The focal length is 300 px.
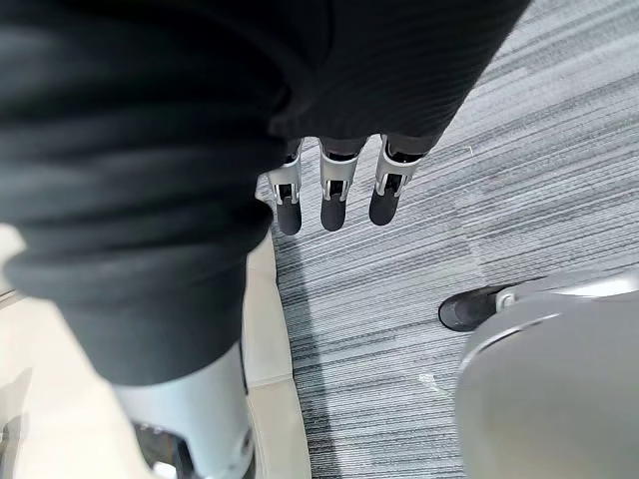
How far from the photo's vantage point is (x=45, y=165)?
46mm

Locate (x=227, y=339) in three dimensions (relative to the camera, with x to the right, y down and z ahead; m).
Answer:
(-0.019, 0.020, 0.068)

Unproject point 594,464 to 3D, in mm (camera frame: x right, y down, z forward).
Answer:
(128, 96, 133)

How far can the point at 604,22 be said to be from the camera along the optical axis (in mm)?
522

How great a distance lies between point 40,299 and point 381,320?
595mm

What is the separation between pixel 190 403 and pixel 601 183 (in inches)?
26.77

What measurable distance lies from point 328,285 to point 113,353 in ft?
1.963

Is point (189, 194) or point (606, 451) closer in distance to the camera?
point (189, 194)

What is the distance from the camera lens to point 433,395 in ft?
1.824

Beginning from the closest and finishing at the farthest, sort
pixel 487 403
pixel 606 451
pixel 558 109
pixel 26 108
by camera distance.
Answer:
pixel 26 108, pixel 606 451, pixel 487 403, pixel 558 109

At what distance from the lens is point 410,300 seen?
58.6cm

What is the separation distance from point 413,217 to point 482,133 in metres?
0.199

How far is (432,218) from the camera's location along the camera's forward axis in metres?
0.586

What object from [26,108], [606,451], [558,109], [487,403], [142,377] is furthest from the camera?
[558,109]

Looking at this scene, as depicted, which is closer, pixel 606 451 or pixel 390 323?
pixel 606 451

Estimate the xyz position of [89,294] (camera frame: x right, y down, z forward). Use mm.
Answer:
(-40, 8, 54)

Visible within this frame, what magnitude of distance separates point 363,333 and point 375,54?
59.6 centimetres

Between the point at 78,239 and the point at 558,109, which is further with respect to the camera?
the point at 558,109

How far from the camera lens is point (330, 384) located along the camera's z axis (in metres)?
0.629

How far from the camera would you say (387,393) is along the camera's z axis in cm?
58.9

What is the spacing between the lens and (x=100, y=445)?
1.292 ft

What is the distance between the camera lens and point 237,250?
0.204ft

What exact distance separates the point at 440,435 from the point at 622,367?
1.619 ft
